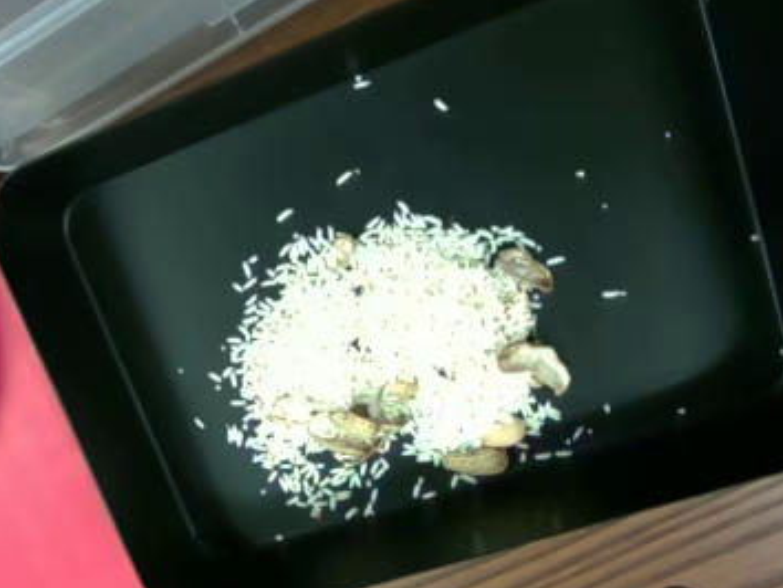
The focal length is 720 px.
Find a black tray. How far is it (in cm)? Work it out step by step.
Location: (627, 71)
Opposite edges: (372, 19), (520, 542)
Span in the image = sqrt((520 - 372)^2 + (542 - 19)^2) = 544 px
True span: about 19.6 cm
Distance from the camera = focal length * true span / span in the image = 720 * 19.6 / 544 = 25.9 cm
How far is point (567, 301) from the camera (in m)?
0.270
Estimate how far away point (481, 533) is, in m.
0.278
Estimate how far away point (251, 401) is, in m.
0.295
